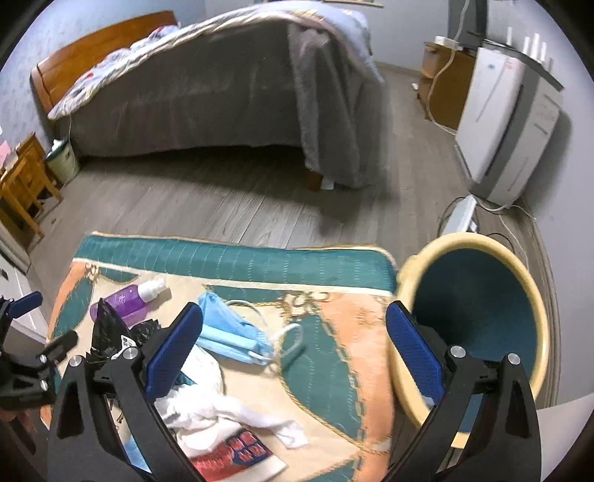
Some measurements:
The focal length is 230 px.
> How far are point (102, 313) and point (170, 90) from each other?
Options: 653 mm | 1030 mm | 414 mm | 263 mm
653 mm
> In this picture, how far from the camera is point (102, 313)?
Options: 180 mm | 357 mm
180 mm
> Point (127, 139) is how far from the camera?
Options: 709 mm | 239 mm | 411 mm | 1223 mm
709 mm
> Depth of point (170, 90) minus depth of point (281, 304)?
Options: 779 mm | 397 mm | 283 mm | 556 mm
283 mm
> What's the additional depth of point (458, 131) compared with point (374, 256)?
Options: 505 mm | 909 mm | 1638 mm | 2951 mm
505 mm
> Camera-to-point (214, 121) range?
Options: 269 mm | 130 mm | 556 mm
556 mm
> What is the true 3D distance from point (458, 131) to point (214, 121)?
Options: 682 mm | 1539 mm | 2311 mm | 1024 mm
1024 mm
